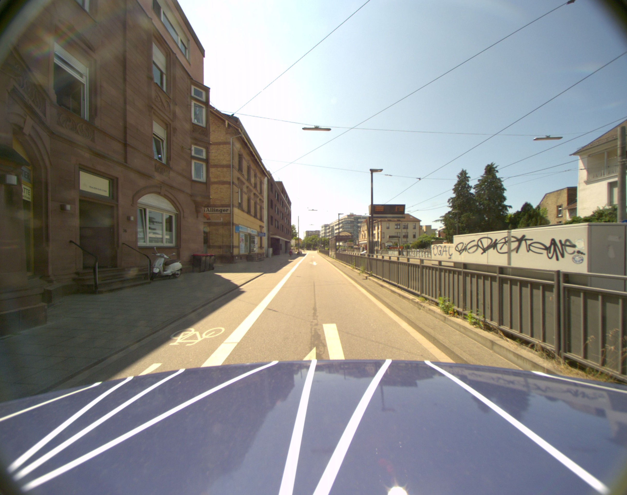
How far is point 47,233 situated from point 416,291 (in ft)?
32.0

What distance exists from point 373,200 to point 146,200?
32.9 ft

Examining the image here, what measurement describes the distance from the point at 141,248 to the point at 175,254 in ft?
7.16

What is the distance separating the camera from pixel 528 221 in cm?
3503

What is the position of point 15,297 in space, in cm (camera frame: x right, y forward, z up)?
(-520, 383, -82)

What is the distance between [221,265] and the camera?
19477mm

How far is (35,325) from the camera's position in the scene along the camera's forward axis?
399 cm

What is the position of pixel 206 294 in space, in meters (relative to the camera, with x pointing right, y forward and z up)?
(-3.82, 7.78, -1.56)

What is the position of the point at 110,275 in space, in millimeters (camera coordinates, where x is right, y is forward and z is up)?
(-7142, 7719, -893)

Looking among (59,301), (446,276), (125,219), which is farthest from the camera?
(125,219)

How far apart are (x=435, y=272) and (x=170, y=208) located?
12320 mm

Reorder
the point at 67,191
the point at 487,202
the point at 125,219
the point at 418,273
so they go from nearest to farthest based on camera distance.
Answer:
the point at 418,273 < the point at 67,191 < the point at 125,219 < the point at 487,202

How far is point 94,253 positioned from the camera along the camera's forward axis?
8034mm

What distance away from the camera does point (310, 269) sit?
16.2 meters

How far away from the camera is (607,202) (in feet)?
60.8

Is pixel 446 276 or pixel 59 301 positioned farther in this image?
pixel 59 301

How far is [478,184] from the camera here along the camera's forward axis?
1650 inches

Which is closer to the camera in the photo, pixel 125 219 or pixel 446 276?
pixel 446 276

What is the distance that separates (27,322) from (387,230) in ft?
269

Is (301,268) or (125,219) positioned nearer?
(125,219)

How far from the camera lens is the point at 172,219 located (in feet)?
38.5

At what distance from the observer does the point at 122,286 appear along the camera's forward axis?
24.7 feet

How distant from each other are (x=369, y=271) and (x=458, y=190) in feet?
137
